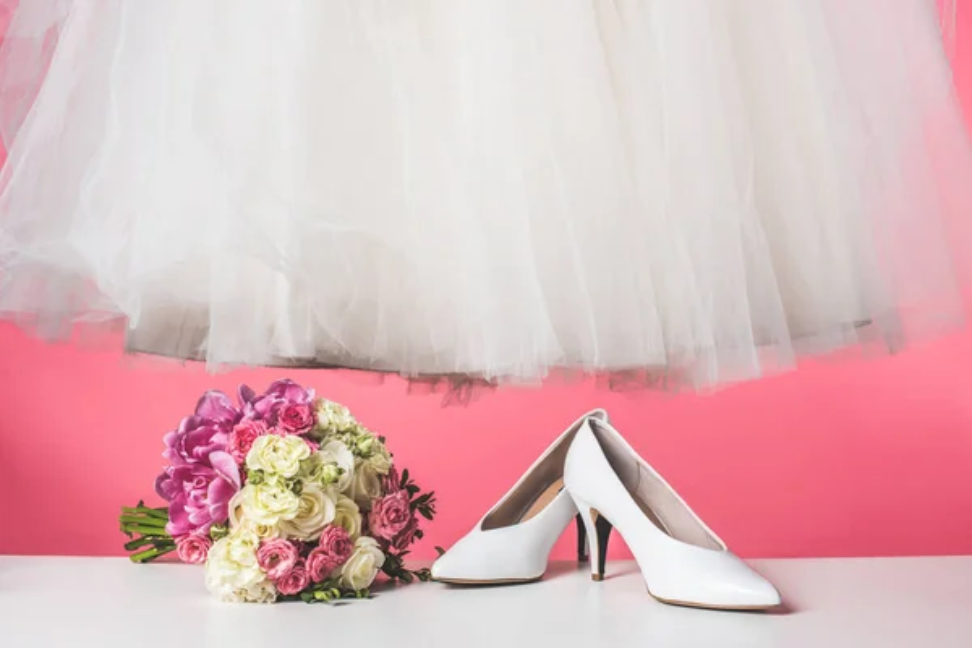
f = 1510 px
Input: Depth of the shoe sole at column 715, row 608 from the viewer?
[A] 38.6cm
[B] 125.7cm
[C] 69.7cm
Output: B
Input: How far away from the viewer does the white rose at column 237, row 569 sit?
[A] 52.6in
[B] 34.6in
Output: A
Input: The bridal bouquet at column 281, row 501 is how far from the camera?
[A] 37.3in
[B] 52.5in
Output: B
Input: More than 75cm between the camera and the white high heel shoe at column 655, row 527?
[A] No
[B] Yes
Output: B
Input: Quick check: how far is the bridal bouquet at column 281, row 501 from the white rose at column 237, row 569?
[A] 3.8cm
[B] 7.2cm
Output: B
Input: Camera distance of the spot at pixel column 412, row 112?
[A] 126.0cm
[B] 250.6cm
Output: A
